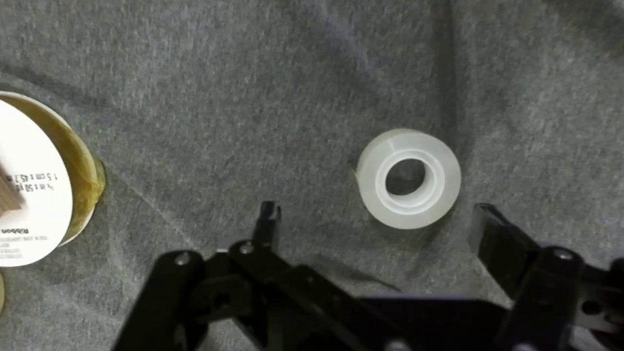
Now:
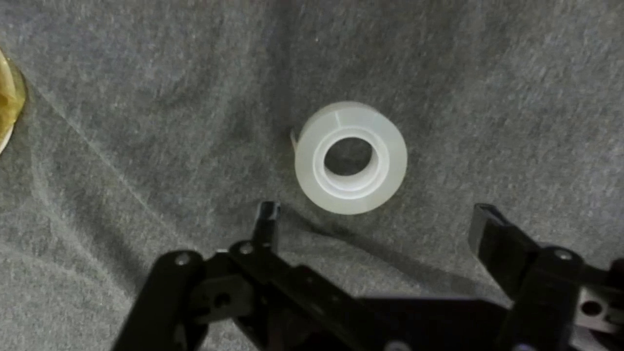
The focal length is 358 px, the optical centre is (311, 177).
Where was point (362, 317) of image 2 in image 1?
on the gripper
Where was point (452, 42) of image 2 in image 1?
[457, 107]
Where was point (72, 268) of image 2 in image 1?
hidden
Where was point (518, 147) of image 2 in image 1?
[529, 190]
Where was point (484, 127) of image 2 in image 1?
[496, 175]
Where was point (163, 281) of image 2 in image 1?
on the gripper
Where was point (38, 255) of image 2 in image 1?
[112, 314]
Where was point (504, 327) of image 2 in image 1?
on the gripper
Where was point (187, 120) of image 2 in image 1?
[237, 189]
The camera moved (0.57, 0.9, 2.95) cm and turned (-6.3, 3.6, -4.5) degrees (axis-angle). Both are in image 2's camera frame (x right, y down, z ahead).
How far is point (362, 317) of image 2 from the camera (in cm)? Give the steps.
In image 1: it moves with the camera, so can't triangulate
Estimated depth ≈ 7.7 cm
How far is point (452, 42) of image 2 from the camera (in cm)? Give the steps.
In image 1: (457, 107)
Lens distortion: small
Corrected for the turn = (457, 107) rotated by (6.3, -3.6, 4.5) degrees = (441, 78)
Shift in y = 78 - 42 = 36 px
Pixels from centre = 78 - 177 = -99 px
Depth = (focal length · move down - pixels from centre · move ahead) / shift = (358 · 0.9 - (-99) · 2.95) / 36 = (322.2 - (-292.05)) / 36 = 614.25 / 36 = 17.1 cm
